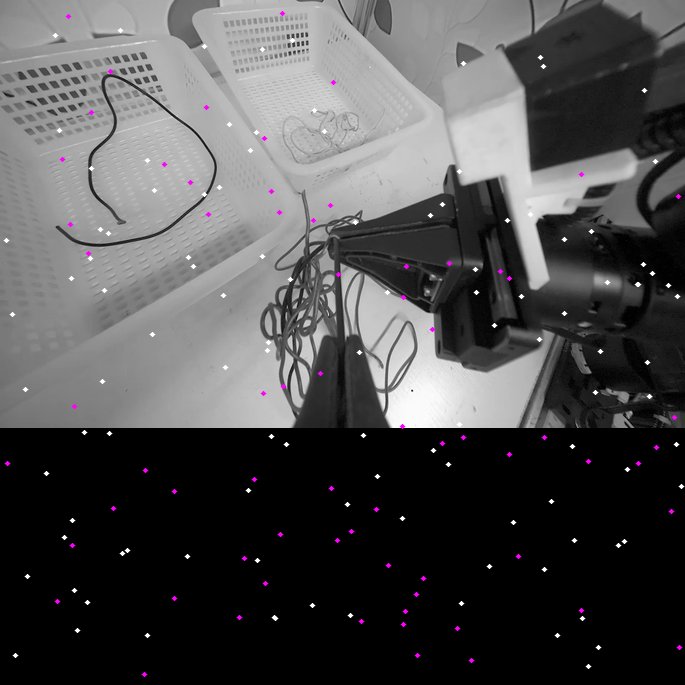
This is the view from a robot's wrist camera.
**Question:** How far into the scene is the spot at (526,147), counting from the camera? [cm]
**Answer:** 7 centimeters

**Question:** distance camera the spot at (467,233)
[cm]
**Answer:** 12 centimeters

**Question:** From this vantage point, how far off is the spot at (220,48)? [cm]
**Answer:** 42 centimeters

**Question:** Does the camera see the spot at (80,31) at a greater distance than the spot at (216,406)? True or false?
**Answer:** true

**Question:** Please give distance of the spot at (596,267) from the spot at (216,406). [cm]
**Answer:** 32 centimeters

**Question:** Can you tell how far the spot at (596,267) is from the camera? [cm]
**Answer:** 11 centimeters

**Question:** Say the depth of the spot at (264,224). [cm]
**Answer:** 30 centimeters

